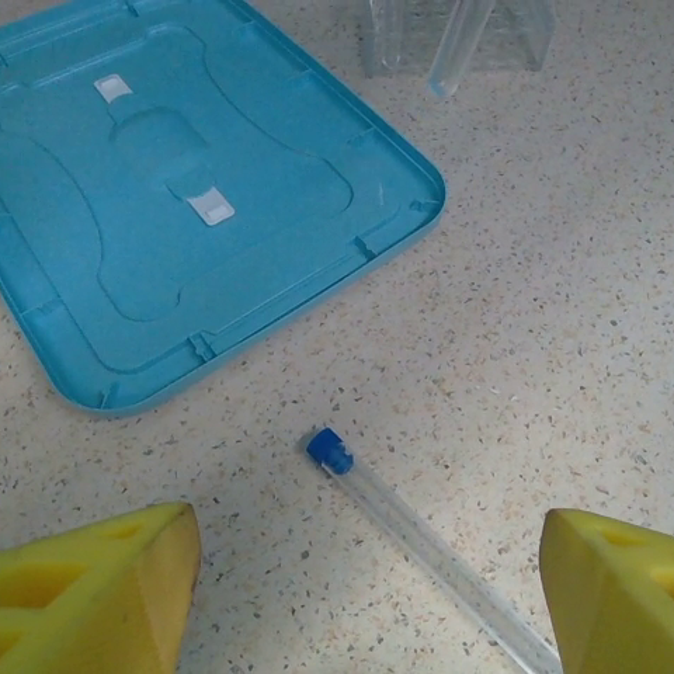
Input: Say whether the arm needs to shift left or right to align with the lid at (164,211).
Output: left
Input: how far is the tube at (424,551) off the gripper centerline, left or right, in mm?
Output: 25 millimetres right
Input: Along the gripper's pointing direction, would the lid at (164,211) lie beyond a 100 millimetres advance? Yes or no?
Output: yes
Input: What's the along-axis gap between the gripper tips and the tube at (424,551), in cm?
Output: 10.3 centimetres
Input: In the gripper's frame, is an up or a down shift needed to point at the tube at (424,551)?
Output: down
